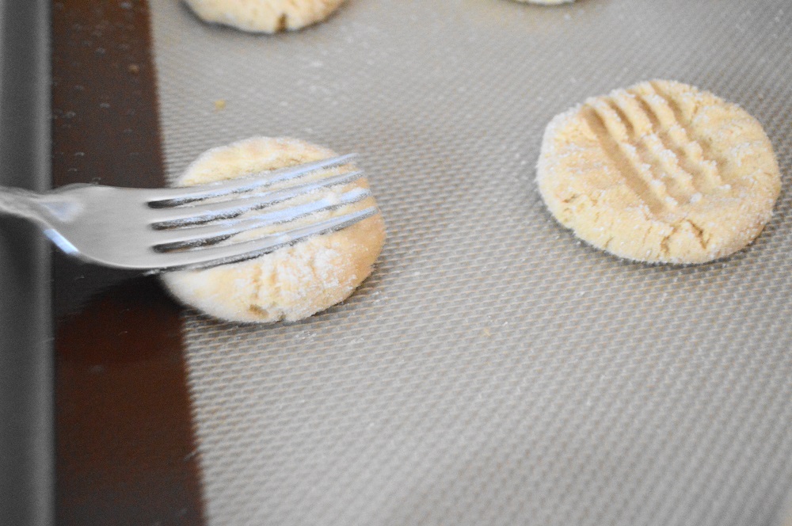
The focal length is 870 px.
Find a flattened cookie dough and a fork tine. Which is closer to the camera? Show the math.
Flattened cookie dough: at (660, 173), depth ≈ 19.4 cm
Fork tine: at (257, 245), depth ≈ 17.2 cm
Depths: 17.2 < 19.4
Closer: fork tine
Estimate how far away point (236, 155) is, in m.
0.188
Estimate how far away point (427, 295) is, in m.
0.185
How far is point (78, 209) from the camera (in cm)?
16.5
